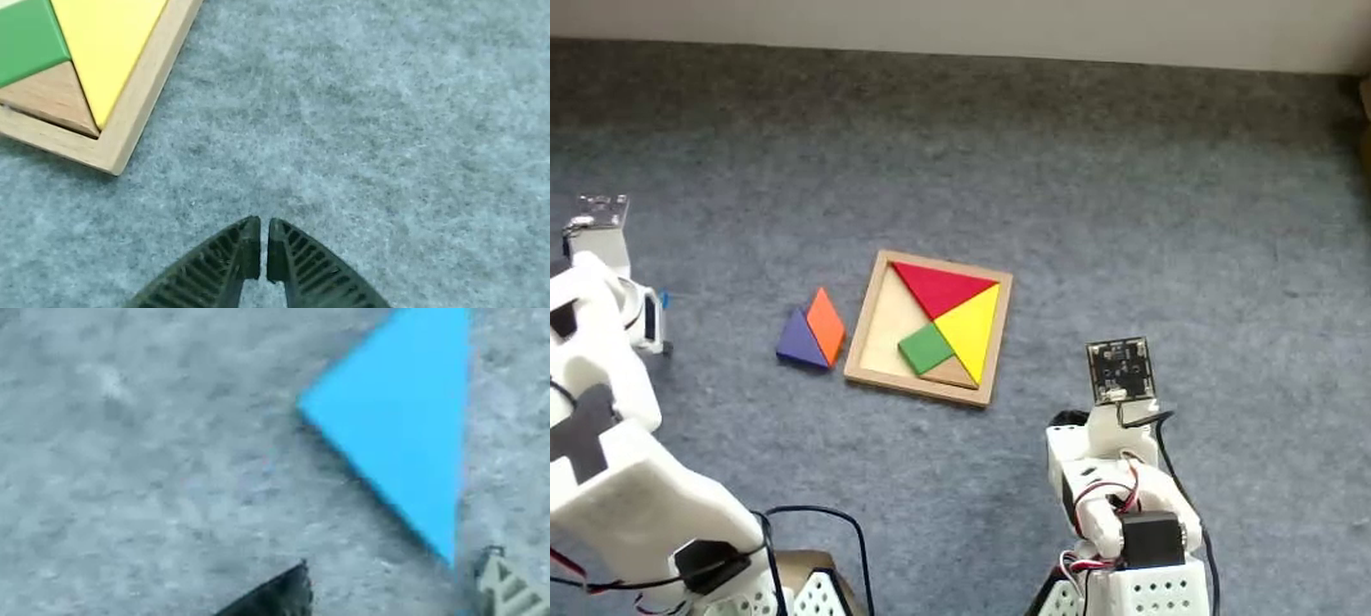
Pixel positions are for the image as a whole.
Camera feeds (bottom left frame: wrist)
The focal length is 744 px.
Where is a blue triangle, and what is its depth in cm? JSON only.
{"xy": [401, 404], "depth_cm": 11.1}
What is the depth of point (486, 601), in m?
0.114
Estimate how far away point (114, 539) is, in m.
0.125
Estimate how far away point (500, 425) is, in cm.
11.5
